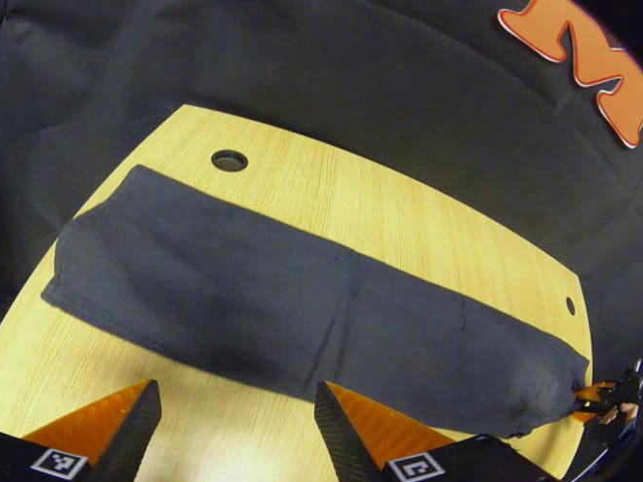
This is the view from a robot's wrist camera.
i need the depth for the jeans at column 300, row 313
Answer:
About 10.5 inches.
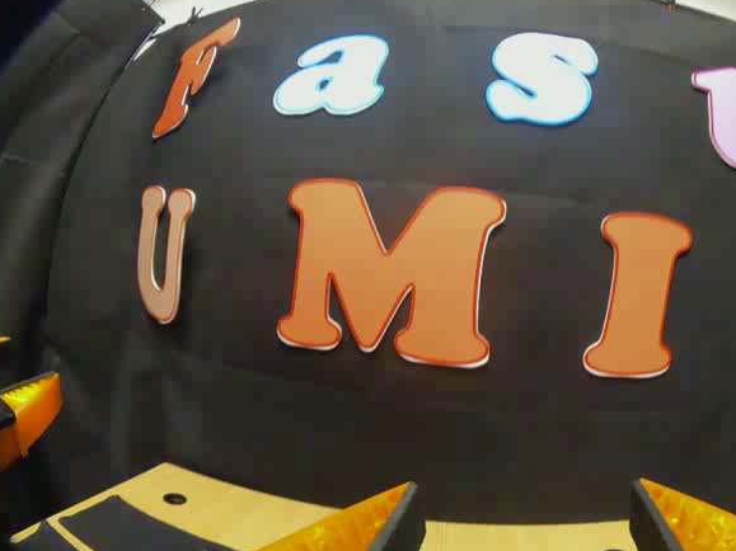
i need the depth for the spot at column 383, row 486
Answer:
About 27.0 inches.
